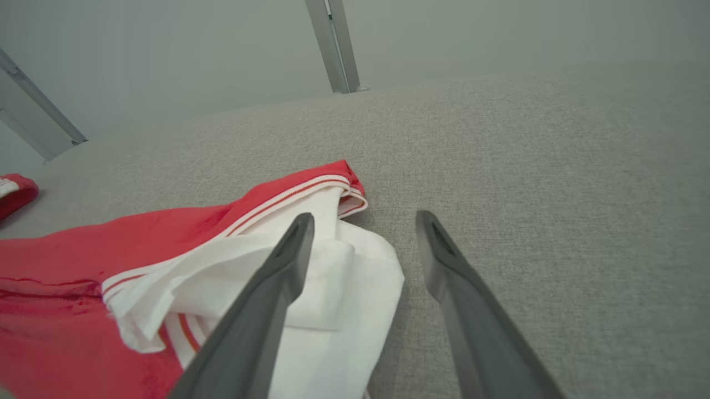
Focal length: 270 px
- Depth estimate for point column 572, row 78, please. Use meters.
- Roughly 0.273 meters.
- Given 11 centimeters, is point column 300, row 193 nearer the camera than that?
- Nope
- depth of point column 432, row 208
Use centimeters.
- 18.0 centimeters from the camera.
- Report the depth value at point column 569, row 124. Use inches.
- Roughly 8.4 inches from the viewpoint.
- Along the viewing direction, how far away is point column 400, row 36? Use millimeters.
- Approximately 591 millimeters.
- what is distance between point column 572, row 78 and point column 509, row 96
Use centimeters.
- Estimated: 7.5 centimeters.
